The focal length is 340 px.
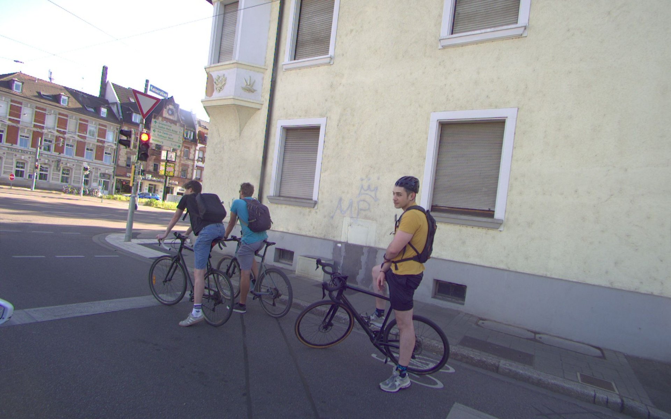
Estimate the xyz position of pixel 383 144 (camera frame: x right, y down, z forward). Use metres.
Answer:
(0.99, -1.51, 7.31)

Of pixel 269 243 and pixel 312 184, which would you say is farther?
pixel 312 184

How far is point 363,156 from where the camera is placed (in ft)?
24.8

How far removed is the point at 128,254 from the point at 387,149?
6.77m

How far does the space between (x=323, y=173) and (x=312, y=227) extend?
124 cm

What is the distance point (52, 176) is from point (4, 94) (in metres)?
10.7

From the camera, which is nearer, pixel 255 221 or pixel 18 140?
pixel 255 221

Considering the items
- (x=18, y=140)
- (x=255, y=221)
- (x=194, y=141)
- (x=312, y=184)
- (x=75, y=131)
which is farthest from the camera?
(x=194, y=141)

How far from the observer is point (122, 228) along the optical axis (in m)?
13.6

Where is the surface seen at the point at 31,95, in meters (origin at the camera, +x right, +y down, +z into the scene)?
(-40.42, -15.80, 45.70)

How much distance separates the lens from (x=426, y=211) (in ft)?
10.7

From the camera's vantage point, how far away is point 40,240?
872 centimetres

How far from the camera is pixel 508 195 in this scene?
6.05 metres

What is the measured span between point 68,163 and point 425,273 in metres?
60.8

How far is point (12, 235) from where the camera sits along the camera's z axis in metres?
8.76

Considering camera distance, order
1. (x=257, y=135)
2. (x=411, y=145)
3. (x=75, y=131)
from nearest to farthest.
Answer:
(x=411, y=145), (x=257, y=135), (x=75, y=131)

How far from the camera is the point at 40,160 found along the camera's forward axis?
1829 inches

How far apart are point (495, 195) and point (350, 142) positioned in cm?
321

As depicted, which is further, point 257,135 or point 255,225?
point 257,135

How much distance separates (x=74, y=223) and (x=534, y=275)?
15.0m

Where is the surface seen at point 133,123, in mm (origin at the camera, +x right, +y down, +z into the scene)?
(-33185, -14941, 56187)

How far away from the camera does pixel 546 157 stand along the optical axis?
19.0ft

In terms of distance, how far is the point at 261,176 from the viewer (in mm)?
8911
